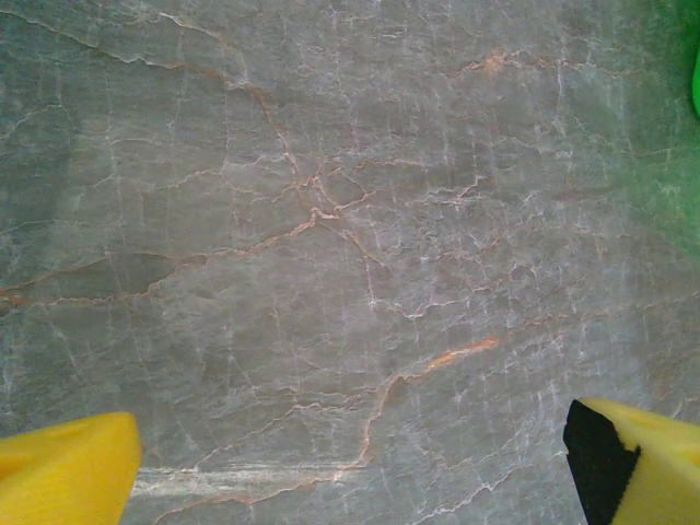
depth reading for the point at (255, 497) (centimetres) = 18.9
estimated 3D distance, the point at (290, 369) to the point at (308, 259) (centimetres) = 5.1
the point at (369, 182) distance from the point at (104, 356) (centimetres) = 14.0
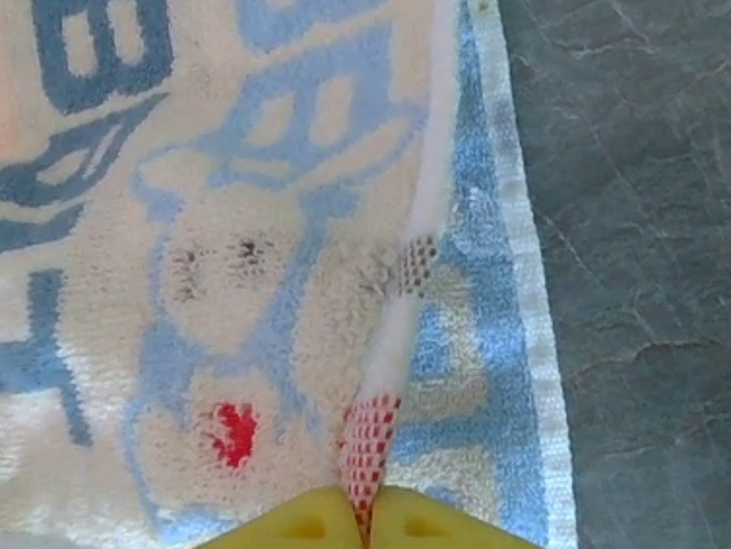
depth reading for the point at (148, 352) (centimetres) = 14.3
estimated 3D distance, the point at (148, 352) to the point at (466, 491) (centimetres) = 7.5
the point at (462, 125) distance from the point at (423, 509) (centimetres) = 9.6
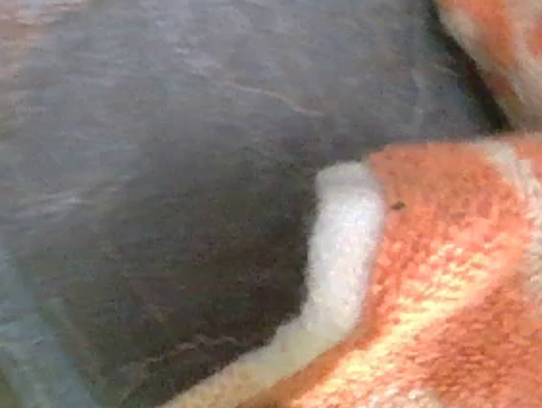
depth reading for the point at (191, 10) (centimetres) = 9.2
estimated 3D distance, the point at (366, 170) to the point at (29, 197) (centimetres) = 3.9
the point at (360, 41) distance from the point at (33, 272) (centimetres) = 5.3
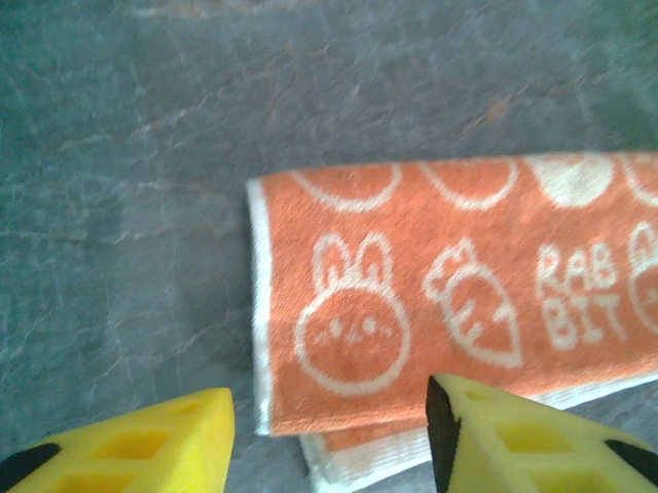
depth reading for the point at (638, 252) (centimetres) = 21.1
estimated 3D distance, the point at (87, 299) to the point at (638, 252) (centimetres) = 26.4
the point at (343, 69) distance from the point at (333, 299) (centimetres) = 11.4
